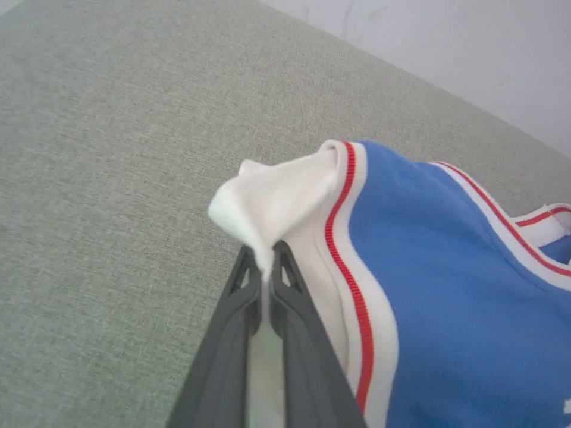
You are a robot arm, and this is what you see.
[INFO] excess range of the surface at (324, 33) relative to the surface at (288, 110) (inches): 4
[INFO] excess range of the surface at (478, 96) relative to the surface at (310, 323) (inches): 17
[INFO] excess range of the surface at (464, 260) relative to the surface at (468, 411) (inches): 1
